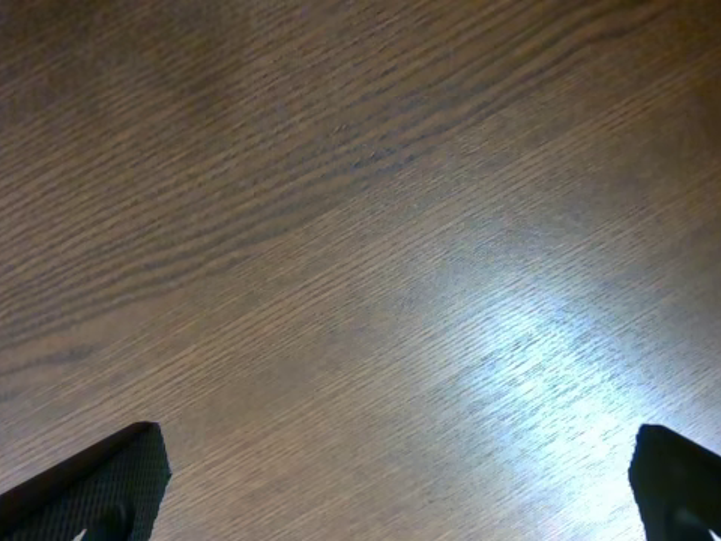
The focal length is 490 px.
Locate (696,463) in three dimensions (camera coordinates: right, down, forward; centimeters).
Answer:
(5.2, 3.0, 7.2)

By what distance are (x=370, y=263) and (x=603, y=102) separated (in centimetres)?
12.7

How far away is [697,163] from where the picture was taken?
8.83 inches

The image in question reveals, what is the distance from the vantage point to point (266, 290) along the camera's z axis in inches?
8.47

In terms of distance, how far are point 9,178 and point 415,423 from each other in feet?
0.660

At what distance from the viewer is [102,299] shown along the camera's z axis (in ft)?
0.681

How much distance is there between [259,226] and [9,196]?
92mm

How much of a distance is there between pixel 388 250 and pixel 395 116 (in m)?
0.057

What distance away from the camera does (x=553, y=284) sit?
0.232 metres

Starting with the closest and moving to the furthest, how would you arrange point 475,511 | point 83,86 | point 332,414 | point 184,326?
1. point 83,86
2. point 184,326
3. point 332,414
4. point 475,511

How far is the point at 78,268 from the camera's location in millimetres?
203

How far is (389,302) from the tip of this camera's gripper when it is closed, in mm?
131

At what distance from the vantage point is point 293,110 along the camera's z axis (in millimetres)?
196

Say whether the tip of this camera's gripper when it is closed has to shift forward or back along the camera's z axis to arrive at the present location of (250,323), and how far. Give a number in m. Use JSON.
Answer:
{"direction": "forward", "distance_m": 0.124}

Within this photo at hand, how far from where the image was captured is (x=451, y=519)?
10.36 inches

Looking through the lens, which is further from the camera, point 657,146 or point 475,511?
point 475,511

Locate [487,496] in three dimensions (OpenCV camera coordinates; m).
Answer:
(0.070, 0.124, 0.262)

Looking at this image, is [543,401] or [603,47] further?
[543,401]

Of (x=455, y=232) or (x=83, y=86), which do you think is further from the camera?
(x=455, y=232)

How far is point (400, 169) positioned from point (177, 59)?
95 mm

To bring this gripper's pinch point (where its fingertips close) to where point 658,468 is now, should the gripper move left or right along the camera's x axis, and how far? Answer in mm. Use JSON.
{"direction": "right", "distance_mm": 46}

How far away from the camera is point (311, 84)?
195 millimetres

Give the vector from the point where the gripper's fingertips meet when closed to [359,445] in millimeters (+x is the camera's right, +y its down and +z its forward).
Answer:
(-6, 52, 148)

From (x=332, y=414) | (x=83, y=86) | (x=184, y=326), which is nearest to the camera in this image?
(x=83, y=86)

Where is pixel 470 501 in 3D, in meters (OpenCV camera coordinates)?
(0.061, 0.126, 0.261)

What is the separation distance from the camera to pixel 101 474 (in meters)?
0.078

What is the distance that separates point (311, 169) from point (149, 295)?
0.282ft
